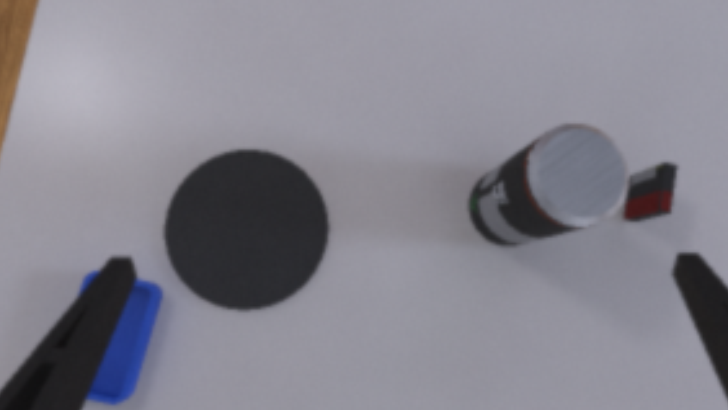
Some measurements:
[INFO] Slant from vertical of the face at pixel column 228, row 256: 90°
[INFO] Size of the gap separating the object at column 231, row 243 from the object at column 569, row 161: 95 millimetres
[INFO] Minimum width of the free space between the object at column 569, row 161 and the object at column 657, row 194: 58 millimetres
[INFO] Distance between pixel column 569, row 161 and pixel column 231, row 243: 221 millimetres
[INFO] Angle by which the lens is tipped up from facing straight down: 9°
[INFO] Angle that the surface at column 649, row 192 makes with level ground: 89°
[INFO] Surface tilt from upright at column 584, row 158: 90°
